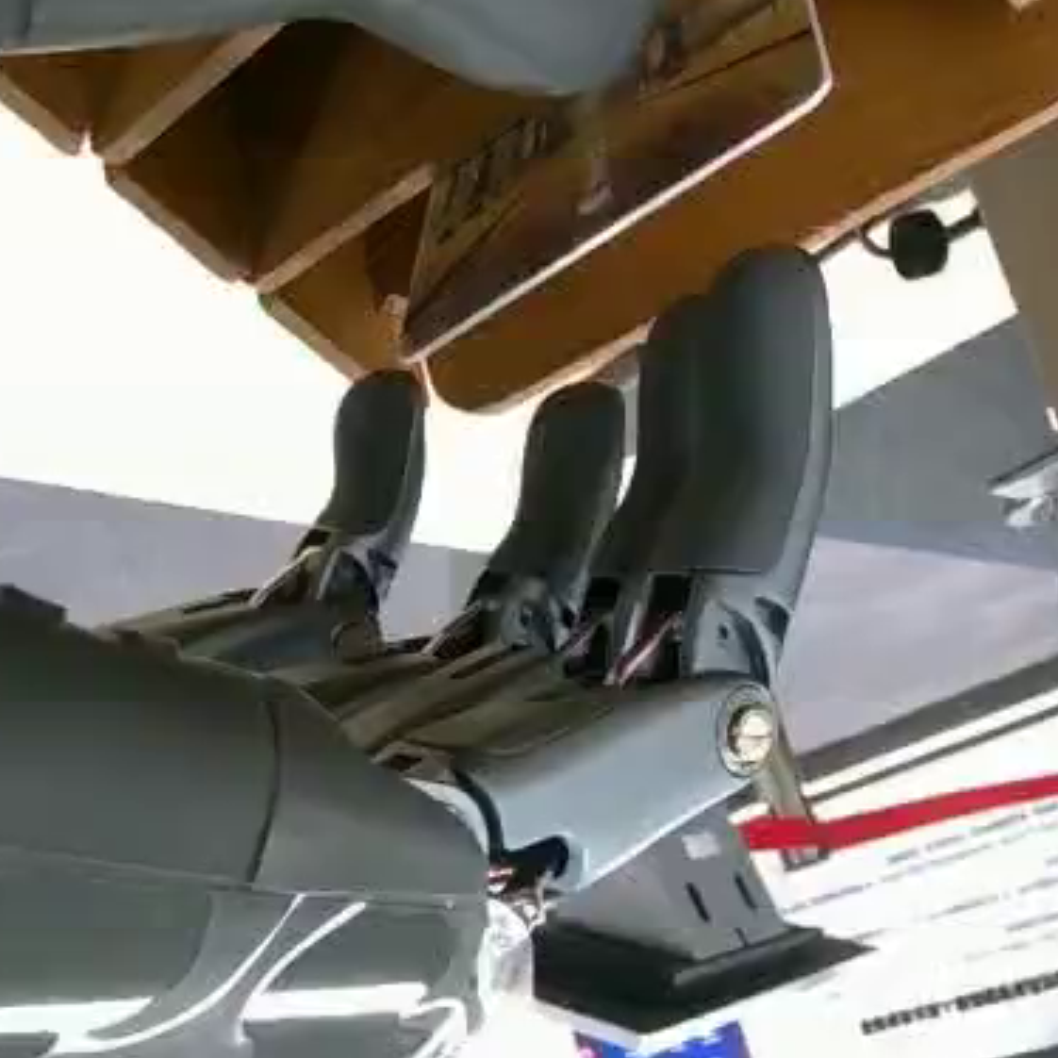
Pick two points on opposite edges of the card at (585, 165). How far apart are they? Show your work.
Actual span ≈ 5.5 cm
Edge pixels: (402, 296), (813, 5)
Span in the image = √((813 - 402)² + (296 - 5)²) = 504 px
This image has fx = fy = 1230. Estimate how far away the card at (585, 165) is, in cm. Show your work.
Depth = focal length × actual span / span in the image = 1230 × 5.5 / 504 = 13.4 cm
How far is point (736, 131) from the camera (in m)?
0.115
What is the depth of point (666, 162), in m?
0.119
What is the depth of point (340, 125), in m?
0.162
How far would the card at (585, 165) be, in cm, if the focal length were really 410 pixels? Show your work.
Depth = focal length × actual span / span in the image = 410 × 5.5 / 504 = 4.5 cm
